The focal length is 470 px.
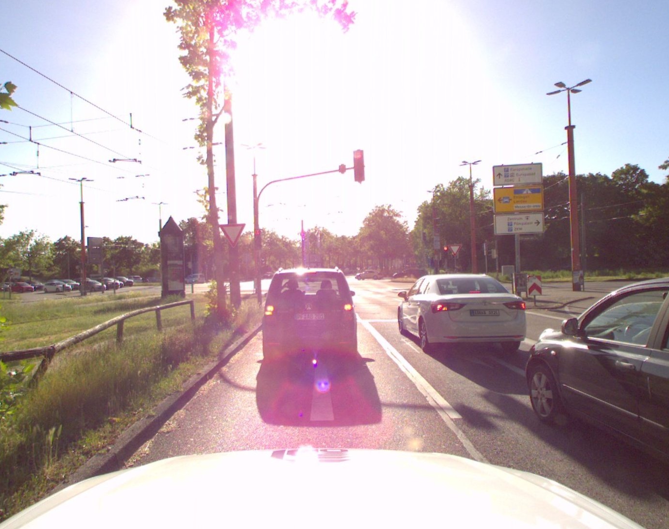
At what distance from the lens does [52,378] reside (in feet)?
16.3

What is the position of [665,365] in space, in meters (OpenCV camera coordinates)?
(2.15, 0.66, 3.24)

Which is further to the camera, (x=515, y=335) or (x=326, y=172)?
(x=326, y=172)

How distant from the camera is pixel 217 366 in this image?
723cm

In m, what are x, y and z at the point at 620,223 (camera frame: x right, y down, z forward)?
(35.02, -4.96, 61.16)

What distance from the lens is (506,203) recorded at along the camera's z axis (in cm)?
2285

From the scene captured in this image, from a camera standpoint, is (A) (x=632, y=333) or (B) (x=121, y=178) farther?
(B) (x=121, y=178)

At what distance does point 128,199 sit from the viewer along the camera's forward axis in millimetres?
21890

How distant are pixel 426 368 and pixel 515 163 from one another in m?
18.3

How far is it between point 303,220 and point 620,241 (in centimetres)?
4574

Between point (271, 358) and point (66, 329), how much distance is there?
7864 millimetres

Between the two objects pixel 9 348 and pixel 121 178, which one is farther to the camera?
pixel 121 178

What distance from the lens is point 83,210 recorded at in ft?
163

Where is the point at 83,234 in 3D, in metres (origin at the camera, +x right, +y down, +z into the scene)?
(-27.60, -3.22, 49.56)

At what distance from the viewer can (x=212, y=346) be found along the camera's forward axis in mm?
8784

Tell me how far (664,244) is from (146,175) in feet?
222

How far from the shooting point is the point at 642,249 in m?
64.9

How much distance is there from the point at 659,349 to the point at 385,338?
7682mm

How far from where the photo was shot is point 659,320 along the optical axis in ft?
11.5

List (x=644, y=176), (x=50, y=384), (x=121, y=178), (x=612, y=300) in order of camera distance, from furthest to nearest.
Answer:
(x=644, y=176), (x=121, y=178), (x=50, y=384), (x=612, y=300)

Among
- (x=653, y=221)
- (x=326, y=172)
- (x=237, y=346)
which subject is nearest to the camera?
(x=237, y=346)

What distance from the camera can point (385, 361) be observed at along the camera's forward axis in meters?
8.05

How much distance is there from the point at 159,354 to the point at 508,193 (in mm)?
19617
